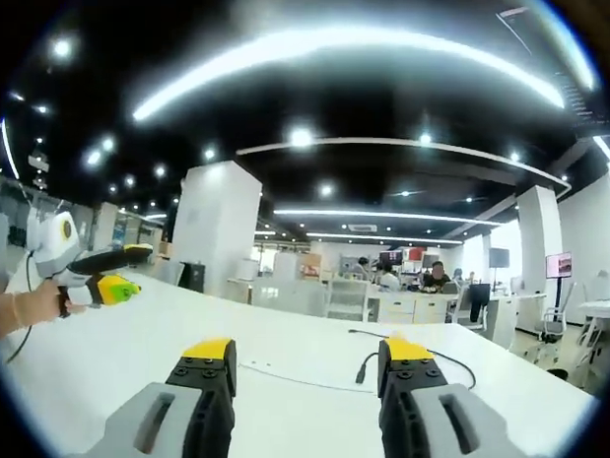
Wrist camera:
Comparing how far the strip at pixel (362, 372) and pixel (198, 246) are from the camera, the farther is pixel (198, 246).
The distance separating the strip at pixel (362, 372) and pixel (343, 106) is roughly 2.6 m.
The 3D distance between pixel (308, 214) and pixel (462, 251) comes to 4.6 m.
The camera sees pixel (308, 214) at a depth of 5.1 m.
Comparing pixel (462, 251) with pixel (184, 114), the nearer to the camera is pixel (184, 114).
From the lens, pixel (343, 106) is about 2.2 m away.
A straight line from pixel (392, 320) to pixel (198, 246) would be 2.7 m long.
